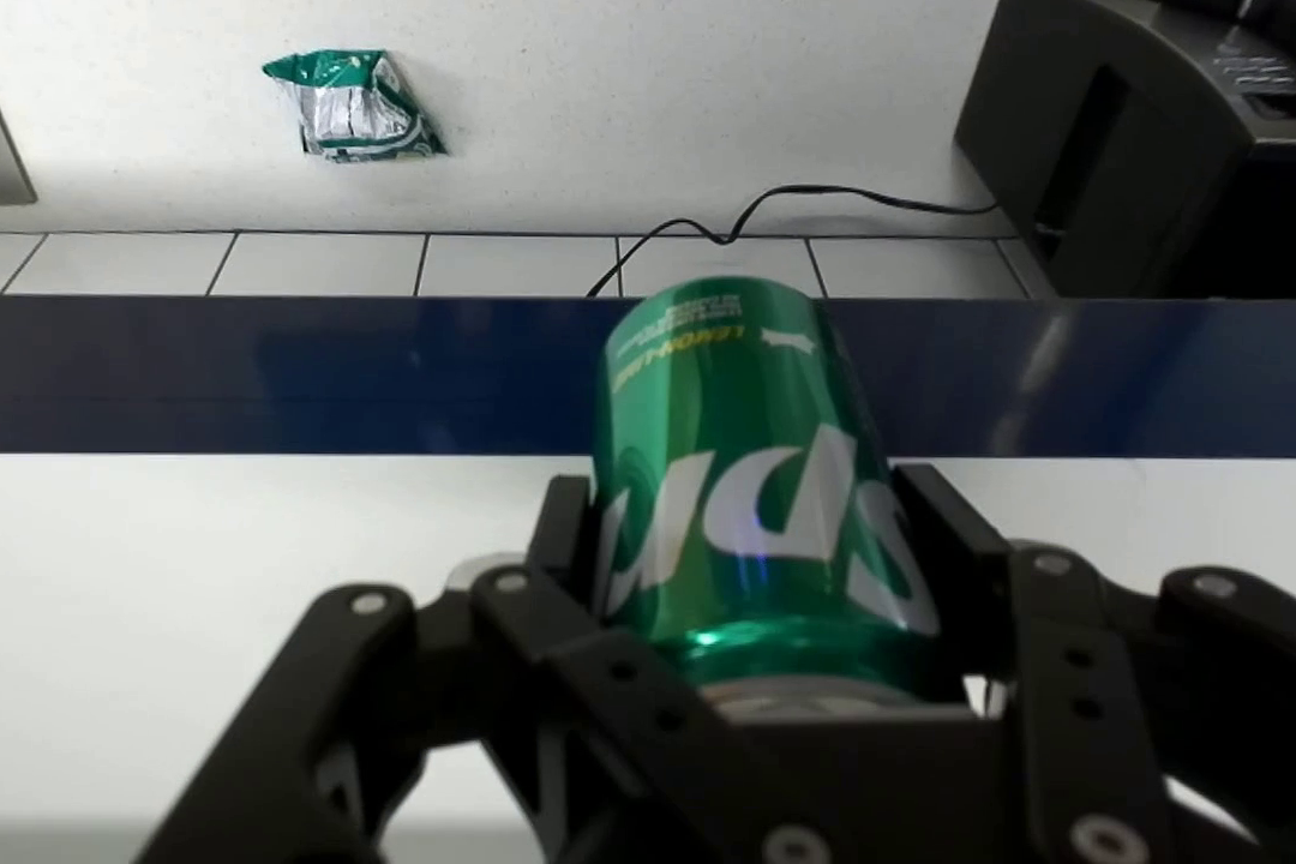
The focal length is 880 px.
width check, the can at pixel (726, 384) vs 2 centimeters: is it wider Yes
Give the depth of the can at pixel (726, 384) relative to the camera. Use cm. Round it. About 15 centimeters
